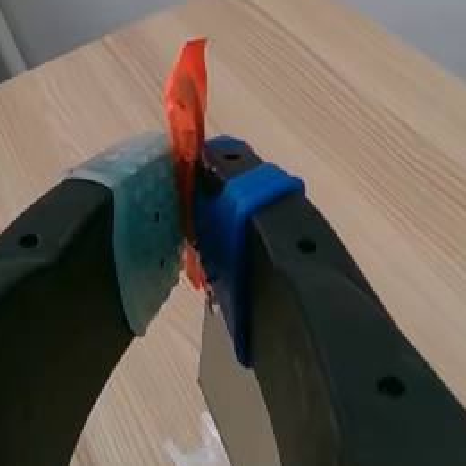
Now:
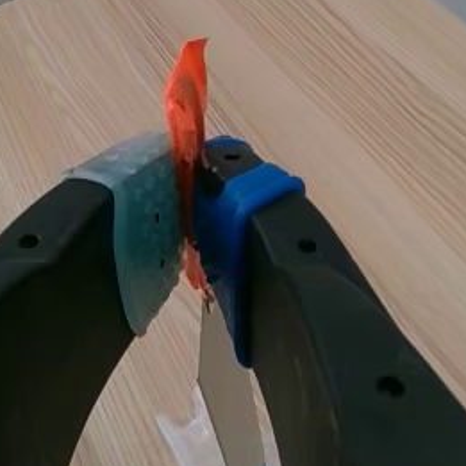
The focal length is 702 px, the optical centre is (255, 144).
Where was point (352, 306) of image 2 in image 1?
on the gripper
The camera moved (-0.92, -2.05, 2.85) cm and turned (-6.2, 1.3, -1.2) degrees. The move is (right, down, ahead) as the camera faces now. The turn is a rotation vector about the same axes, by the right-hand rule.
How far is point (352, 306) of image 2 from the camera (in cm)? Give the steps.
Same point in image 1: it moves with the camera, so can't triangulate
Depth ≈ 7.7 cm
